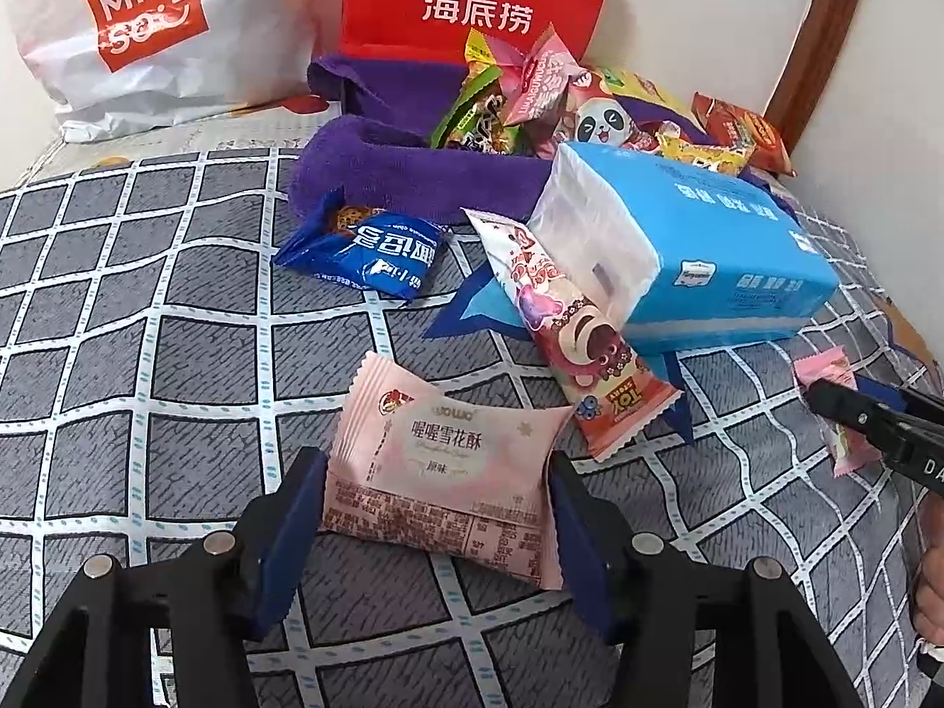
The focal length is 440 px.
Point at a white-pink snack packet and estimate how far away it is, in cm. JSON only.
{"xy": [425, 470], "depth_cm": 10.8}
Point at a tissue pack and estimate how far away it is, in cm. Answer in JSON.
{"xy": [686, 256], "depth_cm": 12.8}
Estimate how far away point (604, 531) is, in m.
0.076
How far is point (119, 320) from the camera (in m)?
0.138
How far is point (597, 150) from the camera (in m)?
0.166
